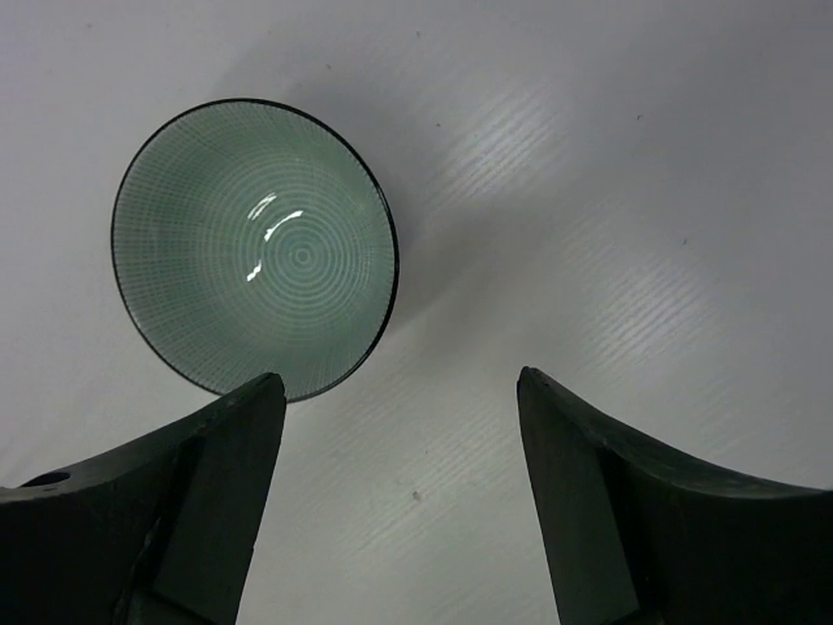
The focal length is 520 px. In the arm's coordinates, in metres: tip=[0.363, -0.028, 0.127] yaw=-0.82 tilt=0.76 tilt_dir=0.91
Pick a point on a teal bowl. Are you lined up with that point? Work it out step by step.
Teal bowl: pixel (254, 248)
Spot straight below the gripper: (441, 330)
Offset right in the image ≈ -0.081 m
Offset up in the image ≈ 0.040 m
Image right, in the arm's axes = (cos(yaw), sin(yaw)) = (cos(-0.82), sin(-0.82)) = (0.682, -0.731)
Image up, in the arm's axes = (-sin(yaw), cos(yaw)) = (0.731, 0.682)
Move = offset right × image right + offset up × image up = -0.081 × (0.682, -0.731) + 0.040 × (0.731, 0.682) = (-0.026, 0.086) m
Goal = tip + move = (0.363, -0.028) + (-0.026, 0.086) = (0.337, 0.058) m
Length of the move = √((-0.026)² + 0.086²) = 0.090 m
Lined up (within 0.02 m)? 0.090 ≥ 0.02, so no
